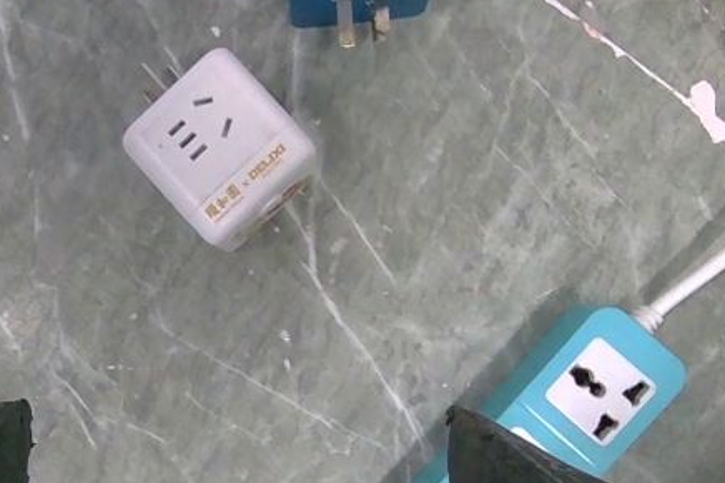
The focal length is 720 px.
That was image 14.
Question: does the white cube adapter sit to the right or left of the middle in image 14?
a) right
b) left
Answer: b)

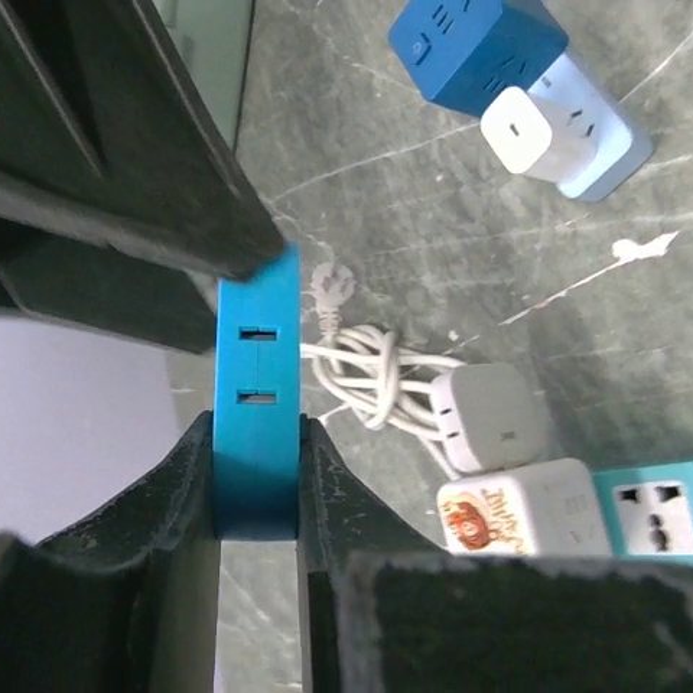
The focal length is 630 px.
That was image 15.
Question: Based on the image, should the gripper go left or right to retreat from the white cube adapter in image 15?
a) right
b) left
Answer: b)

